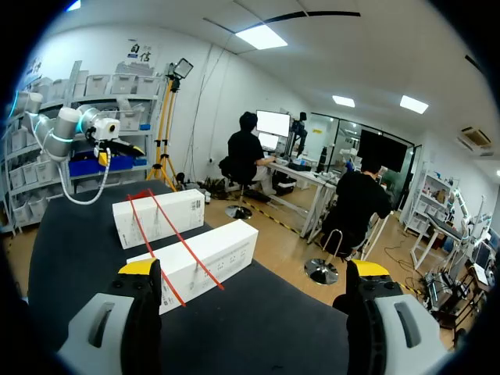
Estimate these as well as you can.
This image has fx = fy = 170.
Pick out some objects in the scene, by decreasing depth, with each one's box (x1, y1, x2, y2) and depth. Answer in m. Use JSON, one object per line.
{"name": "computer monitor", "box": [258, 132, 279, 151], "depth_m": 2.563}
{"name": "computer monitor", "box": [257, 110, 290, 137], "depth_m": 2.358}
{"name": "yellow tripod", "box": [146, 78, 179, 191], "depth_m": 1.810}
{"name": "white desk", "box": [267, 162, 336, 238], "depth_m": 1.674}
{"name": "white storage bin", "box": [137, 76, 159, 95], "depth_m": 1.296}
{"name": "white storage bin", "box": [120, 105, 145, 130], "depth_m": 1.282}
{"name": "white cardboard box", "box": [112, 190, 205, 249], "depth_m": 0.445}
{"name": "white cardboard box", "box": [127, 220, 258, 315], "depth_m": 0.299}

